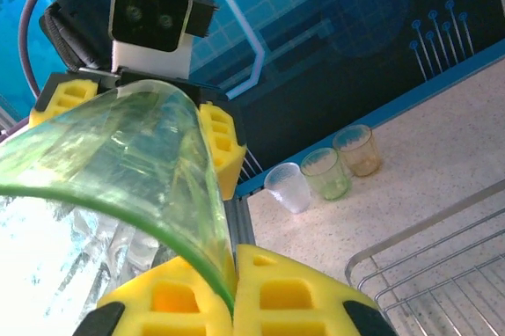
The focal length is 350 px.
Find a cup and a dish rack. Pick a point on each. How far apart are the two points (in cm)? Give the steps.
Cup: pixel (321, 167), depth: about 65.2 cm
Dish rack: pixel (435, 277), depth: about 43.7 cm
Difference across the image: about 15.1 cm
Depth difference = 65.2 - 43.7 = 21.5 cm
Straight-line distance = sqrt(difference across the image^2 + depth difference^2) = sqrt(15.1^2 + 21.5^2) = 26.3 cm
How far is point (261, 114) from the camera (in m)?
0.79
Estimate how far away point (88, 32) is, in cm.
26.5
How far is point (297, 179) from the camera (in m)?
0.63
